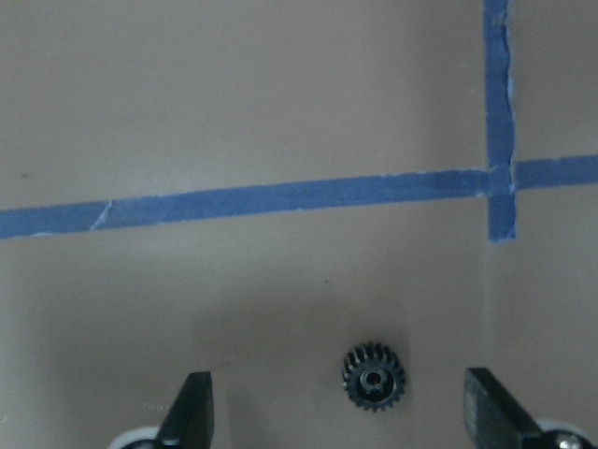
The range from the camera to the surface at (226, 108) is one hundred forty-seven millimetres.
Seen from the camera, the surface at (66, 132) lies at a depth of one hundred forty-seven millimetres.
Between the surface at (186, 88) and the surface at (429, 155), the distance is eighty-six millimetres.
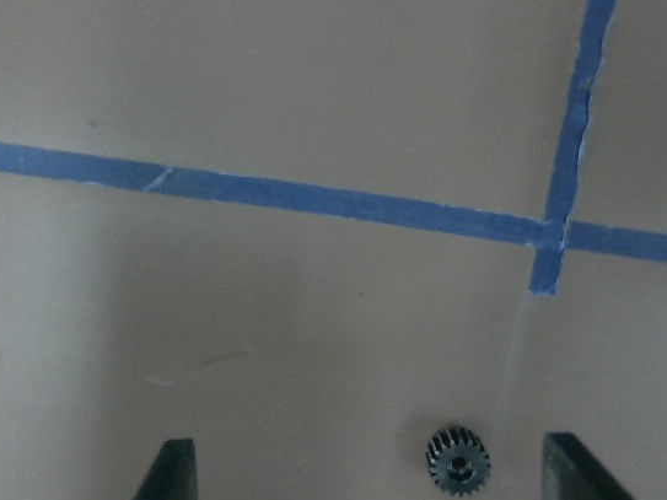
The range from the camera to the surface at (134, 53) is one hundred ninety millimetres.
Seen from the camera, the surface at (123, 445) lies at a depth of two hundred eight millimetres.
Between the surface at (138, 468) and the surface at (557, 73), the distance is two hundred five millimetres.
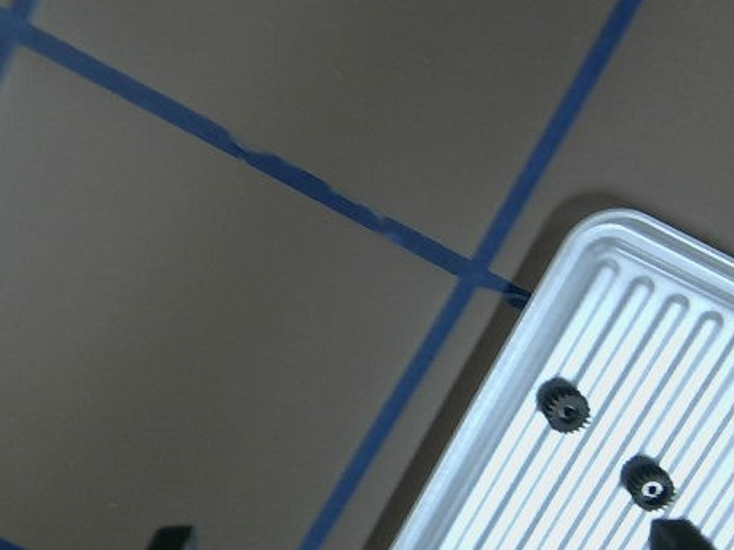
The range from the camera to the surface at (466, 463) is three hundred seventy-six millimetres.
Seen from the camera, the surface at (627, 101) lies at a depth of three hundred forty-three millimetres.
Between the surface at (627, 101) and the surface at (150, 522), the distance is three hundred twelve millimetres.
